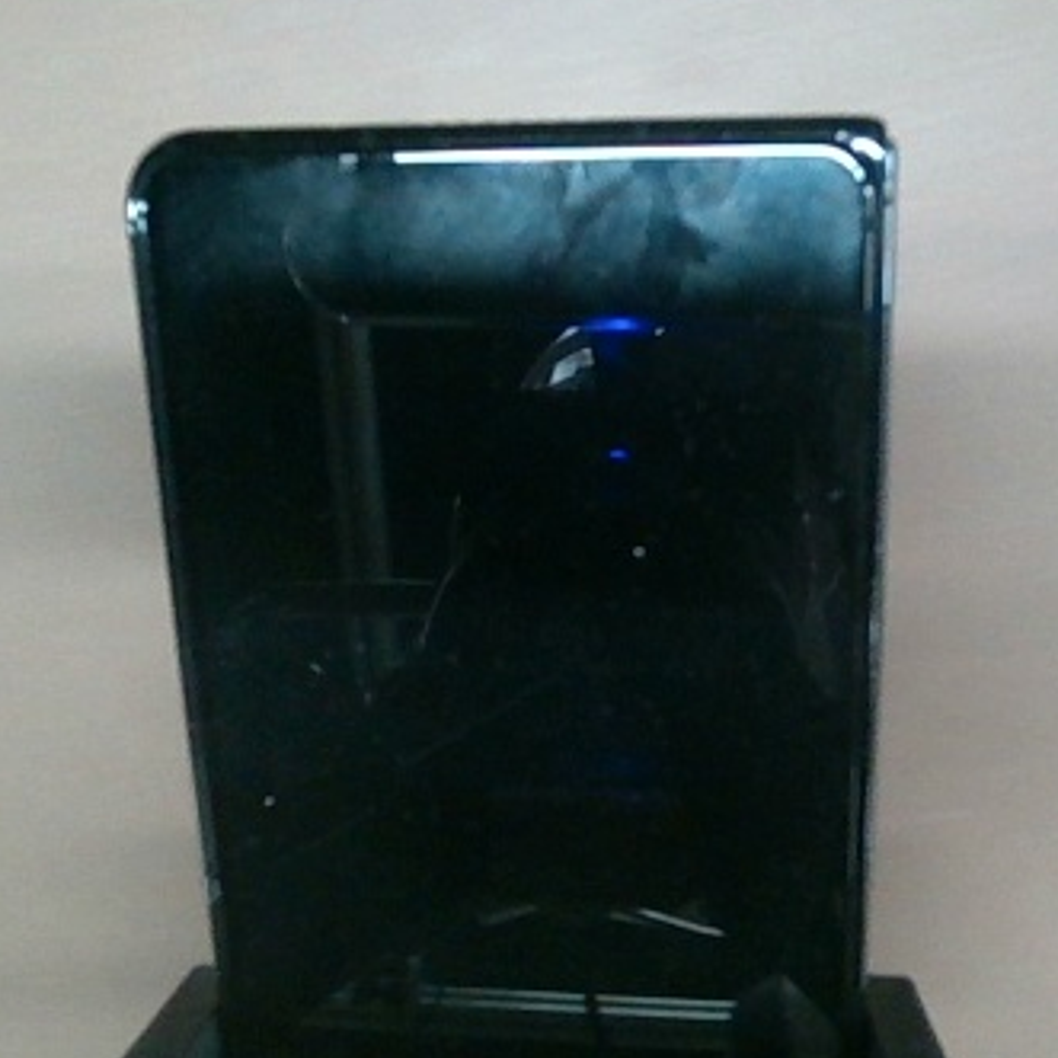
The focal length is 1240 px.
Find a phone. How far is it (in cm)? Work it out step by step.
Pixel: (519, 404)
Opposite edges: (190, 725), (871, 725)
Size in the image = 871 - 190 = 681 px
Actual size ≈ 7.1 cm
Depth = focal length * actual size / size in the image = 1240 * 7.1 / 681 = 12.9 cm
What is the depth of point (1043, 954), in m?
0.21
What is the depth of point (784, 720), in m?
0.13
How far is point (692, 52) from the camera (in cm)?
17.9
